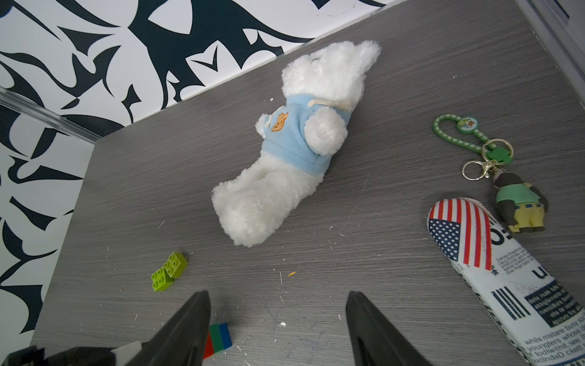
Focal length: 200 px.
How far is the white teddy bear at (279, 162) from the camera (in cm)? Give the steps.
Actual span: about 28.3 cm
Endpoints: (234, 241), (351, 42)
Span in pixels = sqrt((351 - 234)^2 + (241 - 42)^2) = 231 px
Depth = focal length * actual span / span in pixels = 200 * 28.3 / 231 = 24.5 cm
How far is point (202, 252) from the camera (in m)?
0.40
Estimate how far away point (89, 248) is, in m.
0.58
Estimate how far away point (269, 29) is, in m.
0.47
